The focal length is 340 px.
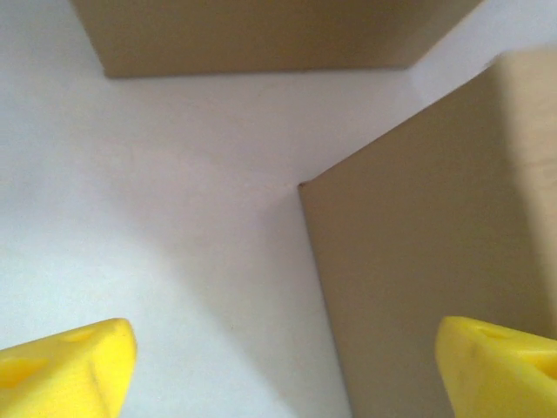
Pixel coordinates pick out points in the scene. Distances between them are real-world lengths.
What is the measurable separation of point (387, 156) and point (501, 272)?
6.0 cm

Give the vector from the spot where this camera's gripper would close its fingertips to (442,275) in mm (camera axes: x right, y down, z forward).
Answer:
(56, -11, 26)

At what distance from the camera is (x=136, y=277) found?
0.682 ft

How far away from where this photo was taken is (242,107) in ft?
0.781

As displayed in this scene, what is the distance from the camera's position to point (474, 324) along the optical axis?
8.3 centimetres

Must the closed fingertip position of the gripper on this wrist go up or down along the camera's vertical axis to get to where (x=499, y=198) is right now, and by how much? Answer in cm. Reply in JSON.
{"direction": "up", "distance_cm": 3.7}

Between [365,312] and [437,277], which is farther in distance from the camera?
[365,312]

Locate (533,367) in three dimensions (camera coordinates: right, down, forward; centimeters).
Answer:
(4.8, 3.0, 6.4)

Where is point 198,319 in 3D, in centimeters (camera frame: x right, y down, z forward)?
(-5.0, 6.9, 21.3)

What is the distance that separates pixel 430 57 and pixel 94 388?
314 mm

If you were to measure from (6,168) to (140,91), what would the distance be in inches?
3.55

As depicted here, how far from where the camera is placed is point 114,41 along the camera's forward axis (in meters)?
0.184

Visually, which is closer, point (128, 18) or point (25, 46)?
point (128, 18)

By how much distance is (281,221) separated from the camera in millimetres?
234

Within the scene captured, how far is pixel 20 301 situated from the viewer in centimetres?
19.1

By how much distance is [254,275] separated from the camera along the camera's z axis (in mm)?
225

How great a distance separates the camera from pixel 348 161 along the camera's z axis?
6.66 inches

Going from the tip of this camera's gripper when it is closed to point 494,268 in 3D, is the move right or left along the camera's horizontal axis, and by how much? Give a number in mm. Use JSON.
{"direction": "right", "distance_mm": 61}

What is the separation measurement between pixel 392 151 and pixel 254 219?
0.385 ft

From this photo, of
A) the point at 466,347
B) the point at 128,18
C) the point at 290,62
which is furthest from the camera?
the point at 290,62

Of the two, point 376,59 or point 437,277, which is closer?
point 437,277

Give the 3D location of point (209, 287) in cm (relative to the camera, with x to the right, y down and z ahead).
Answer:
(-4.4, 5.0, 21.7)

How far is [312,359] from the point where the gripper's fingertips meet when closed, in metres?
0.150

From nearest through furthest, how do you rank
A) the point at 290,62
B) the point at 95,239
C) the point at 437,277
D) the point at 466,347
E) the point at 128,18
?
1. the point at 466,347
2. the point at 437,277
3. the point at 128,18
4. the point at 95,239
5. the point at 290,62

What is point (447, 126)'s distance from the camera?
0.348 feet

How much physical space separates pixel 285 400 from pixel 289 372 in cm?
1.7

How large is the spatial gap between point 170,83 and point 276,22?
3.29 inches
